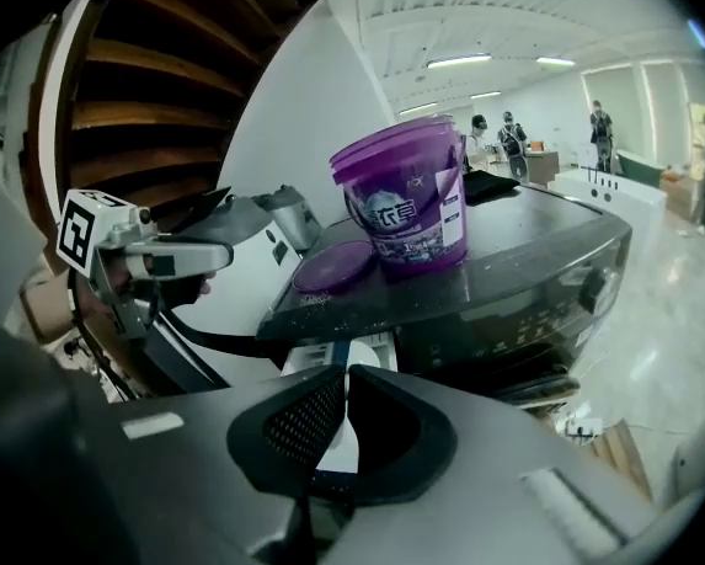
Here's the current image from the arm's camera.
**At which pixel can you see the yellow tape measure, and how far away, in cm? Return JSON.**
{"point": null, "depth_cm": null}

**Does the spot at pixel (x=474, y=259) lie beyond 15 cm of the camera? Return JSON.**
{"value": true}

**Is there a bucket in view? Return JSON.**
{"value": true}

